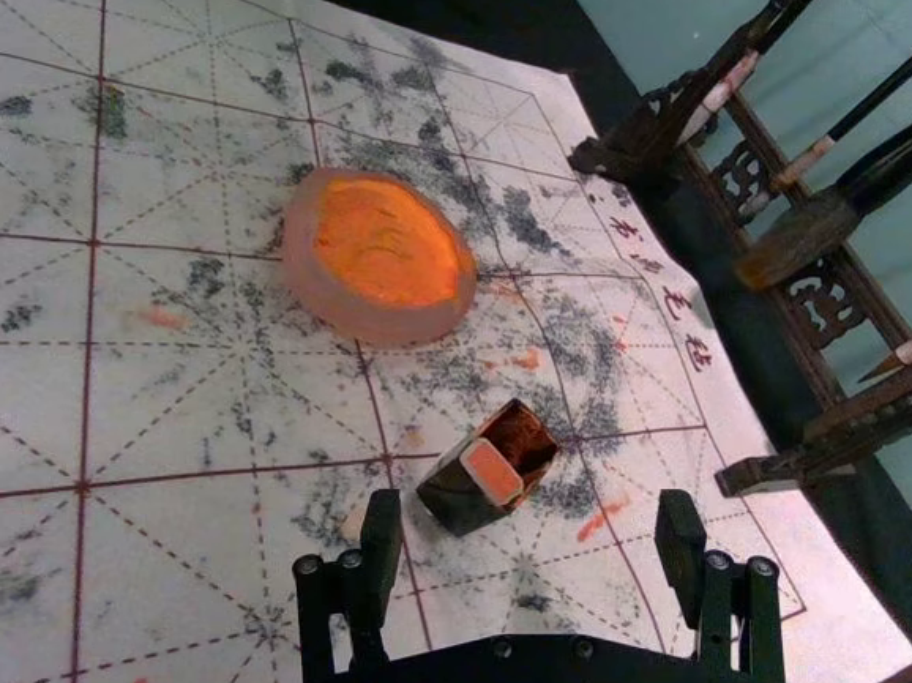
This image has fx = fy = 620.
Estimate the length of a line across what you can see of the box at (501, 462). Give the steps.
Real size ≈ 5.2 cm
Opposite edges: (436, 516), (545, 428)
Size in the image = sqrt((545 - 436)^2 + (516 - 428)^2) = 140 px
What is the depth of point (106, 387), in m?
0.20
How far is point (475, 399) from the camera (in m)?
0.28
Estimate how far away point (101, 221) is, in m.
0.24
